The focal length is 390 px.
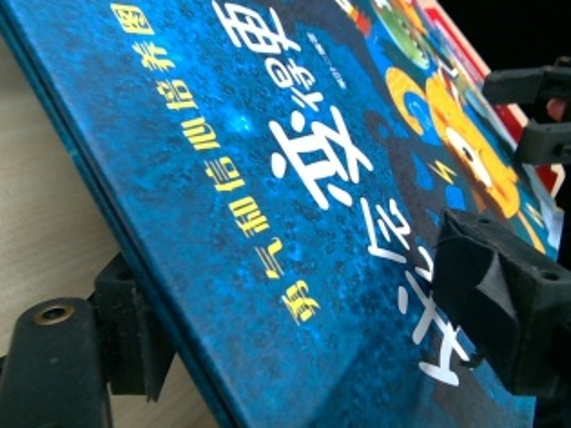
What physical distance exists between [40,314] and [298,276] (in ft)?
0.149

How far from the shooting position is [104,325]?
67mm

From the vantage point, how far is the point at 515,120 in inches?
12.09

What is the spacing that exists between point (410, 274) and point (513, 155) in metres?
0.198

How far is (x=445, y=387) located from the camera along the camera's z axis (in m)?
0.091

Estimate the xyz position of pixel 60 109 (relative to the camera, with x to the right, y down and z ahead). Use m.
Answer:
(-0.038, -0.018, 0.066)

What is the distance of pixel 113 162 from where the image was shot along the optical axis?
0.066 meters

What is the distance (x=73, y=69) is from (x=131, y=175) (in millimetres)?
22

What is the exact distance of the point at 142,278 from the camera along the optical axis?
0.064 meters

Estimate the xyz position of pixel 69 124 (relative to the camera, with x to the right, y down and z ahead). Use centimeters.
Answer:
(-3.6, -1.5, 6.5)

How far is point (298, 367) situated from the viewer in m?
0.070

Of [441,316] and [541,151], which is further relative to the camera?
[541,151]

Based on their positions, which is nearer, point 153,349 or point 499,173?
point 153,349

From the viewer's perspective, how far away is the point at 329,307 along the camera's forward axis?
0.080 meters

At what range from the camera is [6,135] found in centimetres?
13.6

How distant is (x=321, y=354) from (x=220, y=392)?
0.022 m

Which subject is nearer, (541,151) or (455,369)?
(455,369)

